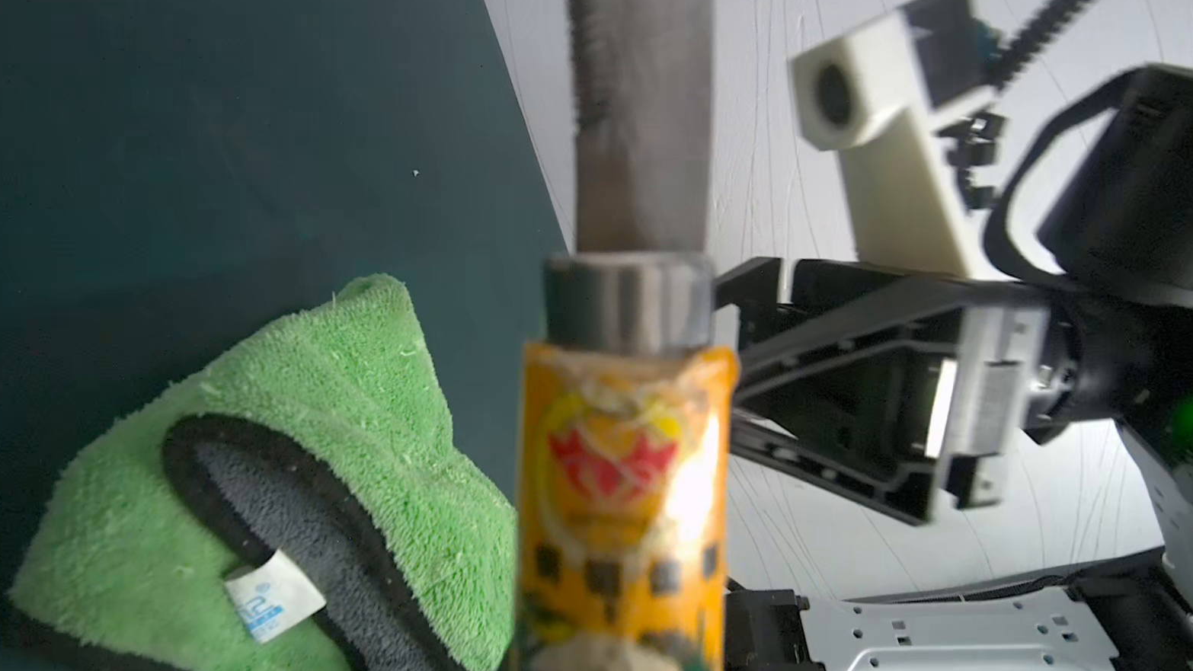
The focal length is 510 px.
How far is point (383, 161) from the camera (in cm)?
29.5
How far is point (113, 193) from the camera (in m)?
0.156
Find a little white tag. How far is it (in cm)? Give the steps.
Position in the image: (271, 597)
Opposite edges: (257, 567), (294, 627)
Size in the image = sqrt((294 - 257)**2 + (627 - 567)**2) = 70 px
Real size ~ 2.0 cm
Distance from the camera = focal length * real size / size in the image = 510 * 2.0 / 70 = 14.6 cm
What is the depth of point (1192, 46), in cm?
47.2
